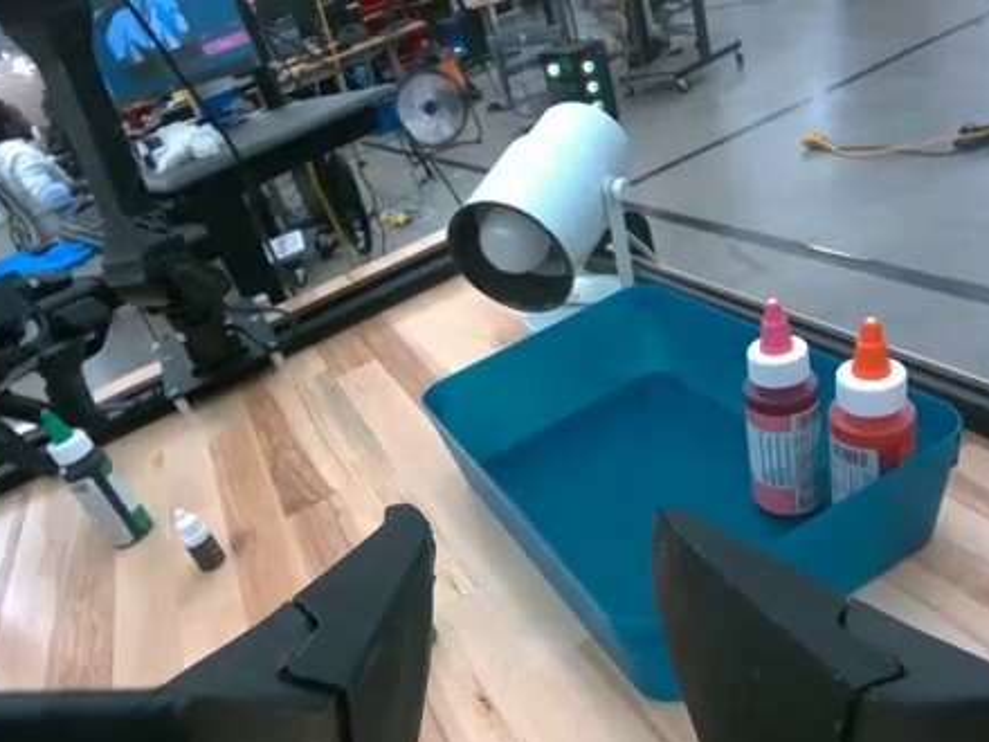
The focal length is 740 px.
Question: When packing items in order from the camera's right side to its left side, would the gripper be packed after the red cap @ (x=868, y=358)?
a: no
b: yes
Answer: b

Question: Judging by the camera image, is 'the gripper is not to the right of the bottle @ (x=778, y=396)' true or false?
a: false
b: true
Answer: b

